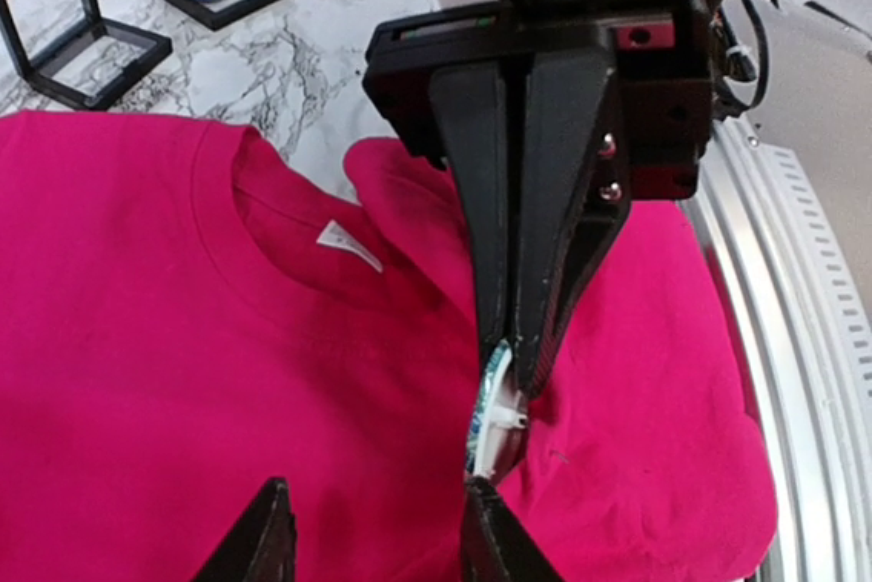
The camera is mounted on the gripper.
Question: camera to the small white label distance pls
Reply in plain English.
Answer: As far as I can tell, the small white label is 210 millimeters from the camera.

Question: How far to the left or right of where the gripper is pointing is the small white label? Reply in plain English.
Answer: Relative to the jaws, the side-to-side position of the small white label is 17 millimeters to the left.

